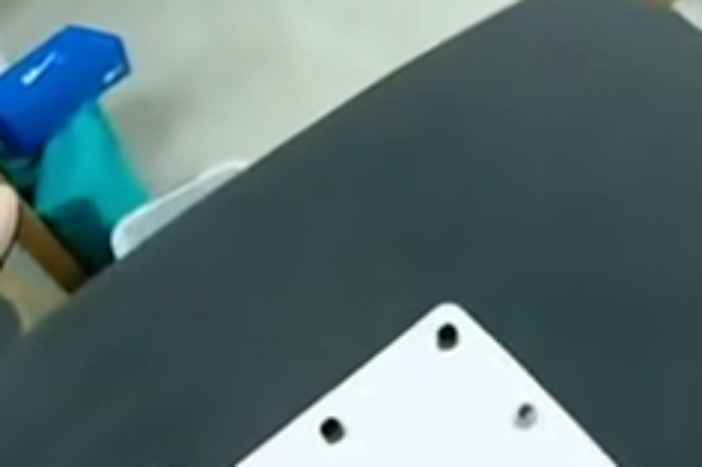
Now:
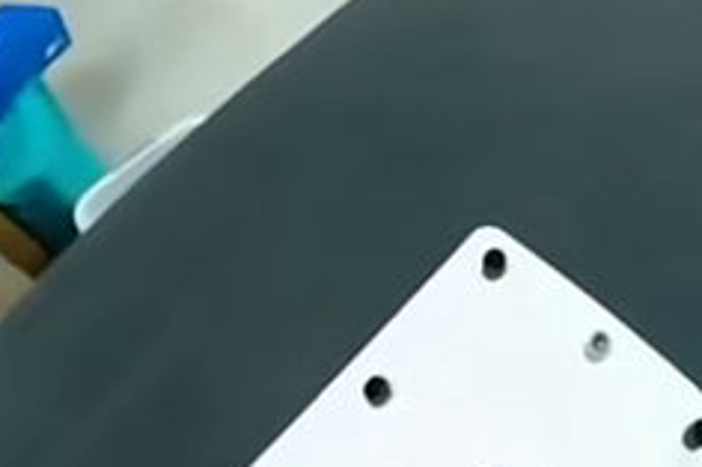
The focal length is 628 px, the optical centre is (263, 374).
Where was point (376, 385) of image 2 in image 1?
[331, 425]
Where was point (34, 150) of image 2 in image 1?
[81, 169]
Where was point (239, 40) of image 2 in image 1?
[290, 88]
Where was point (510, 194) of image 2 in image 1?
[475, 277]
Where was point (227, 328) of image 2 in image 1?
[219, 362]
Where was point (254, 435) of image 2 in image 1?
[224, 455]
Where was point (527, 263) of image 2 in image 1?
[477, 338]
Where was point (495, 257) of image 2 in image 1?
[448, 331]
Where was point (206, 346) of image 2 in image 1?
[200, 375]
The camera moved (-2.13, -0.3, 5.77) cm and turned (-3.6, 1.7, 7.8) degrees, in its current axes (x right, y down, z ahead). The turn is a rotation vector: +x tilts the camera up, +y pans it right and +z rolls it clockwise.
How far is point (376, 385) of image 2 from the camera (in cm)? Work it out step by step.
Match in image 1: (331, 425)
Lens distortion: small
Without the rotation = (331, 425) rotated by (3.6, -1.7, -7.8) degrees = (316, 377)
Shift in x = 316 − 376 = -60 px
Pixels from centre = 316 − 263 = 53 px
Depth = (focal length × move right − pixels from centre × move ahead) / shift = (628 × (-2.13) − 53 × 5.77) / (-60) = (-1337.64 − 305.81) / (-60) = -1643.45 / (-60) = 27.4 cm
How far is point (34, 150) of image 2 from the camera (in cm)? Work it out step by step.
Match in image 1: (81, 169)
Lens distortion: too large to triangulate
Depth by eye ≈ 104.4 cm
